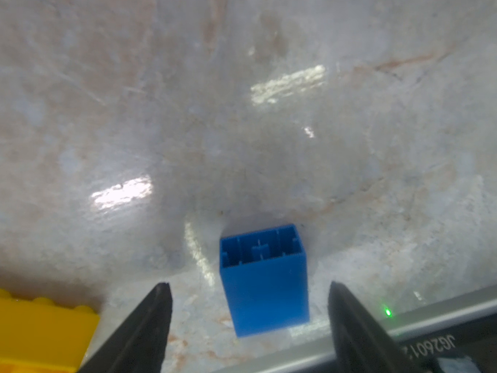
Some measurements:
[request] To push the yellow studded brick @ 3,333 away from the small blue plastic brick @ 265,287, which side of the yellow studded brick @ 3,333 does my hand go on, right or left, from the camera's view? Format: JSON
[reply] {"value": "right"}
[request] Claim one: the yellow studded brick @ 3,333 sits left of the small blue plastic brick @ 265,287. Claim two: the yellow studded brick @ 3,333 sits right of the small blue plastic brick @ 265,287. Which claim is false, the first claim or the second claim? Format: JSON
[reply] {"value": "the second claim"}
